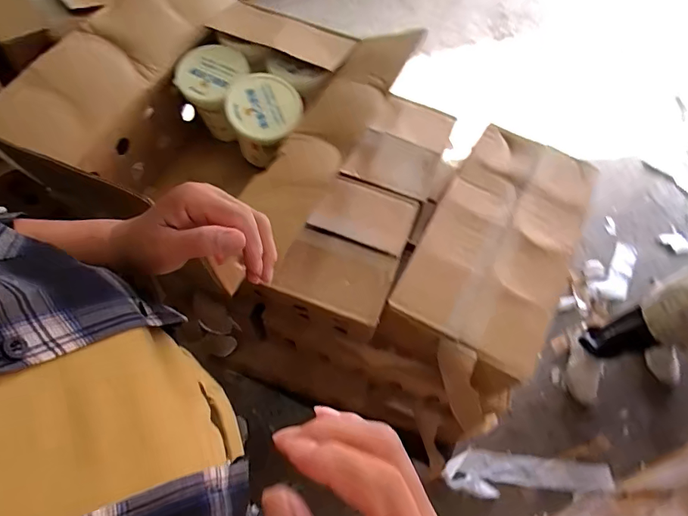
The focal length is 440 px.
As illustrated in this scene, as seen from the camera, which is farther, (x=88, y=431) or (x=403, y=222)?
(x=403, y=222)

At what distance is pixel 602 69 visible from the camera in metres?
2.144

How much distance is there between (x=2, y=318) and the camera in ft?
0.739

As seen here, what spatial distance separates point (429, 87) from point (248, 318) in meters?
1.834

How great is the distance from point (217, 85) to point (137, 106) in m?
0.136

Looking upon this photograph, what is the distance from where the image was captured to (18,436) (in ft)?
0.680

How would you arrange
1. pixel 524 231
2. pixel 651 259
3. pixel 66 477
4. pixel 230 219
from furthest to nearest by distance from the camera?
pixel 651 259 > pixel 524 231 > pixel 230 219 > pixel 66 477

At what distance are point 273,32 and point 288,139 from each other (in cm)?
30.8

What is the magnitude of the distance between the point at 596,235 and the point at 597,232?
1.4 cm

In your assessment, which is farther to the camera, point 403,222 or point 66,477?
point 403,222

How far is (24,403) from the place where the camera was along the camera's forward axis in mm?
216

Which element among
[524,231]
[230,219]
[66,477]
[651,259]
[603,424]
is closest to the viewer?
[66,477]

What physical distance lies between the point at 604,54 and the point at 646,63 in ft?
0.669

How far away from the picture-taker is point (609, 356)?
1.364 metres

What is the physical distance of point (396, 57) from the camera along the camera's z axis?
2.187 ft

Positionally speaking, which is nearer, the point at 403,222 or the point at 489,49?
the point at 403,222

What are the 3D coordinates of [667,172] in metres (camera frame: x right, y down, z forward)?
(1.417, -0.373, 1.914)

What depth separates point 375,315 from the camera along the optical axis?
692 millimetres

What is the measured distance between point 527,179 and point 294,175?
47.6cm

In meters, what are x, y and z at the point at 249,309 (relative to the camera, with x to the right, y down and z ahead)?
(-0.181, 0.099, 0.832)

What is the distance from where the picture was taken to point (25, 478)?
19.9cm

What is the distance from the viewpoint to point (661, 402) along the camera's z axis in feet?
4.638

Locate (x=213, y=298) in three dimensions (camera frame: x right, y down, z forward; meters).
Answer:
(-0.247, 0.076, 0.821)
